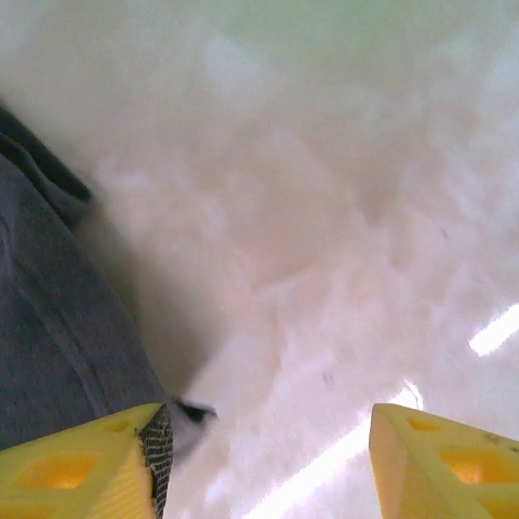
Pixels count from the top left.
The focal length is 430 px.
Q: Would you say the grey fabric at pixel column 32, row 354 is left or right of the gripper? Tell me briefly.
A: Left, that's it.
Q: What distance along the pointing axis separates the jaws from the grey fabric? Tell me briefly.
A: Estimated 45 mm.
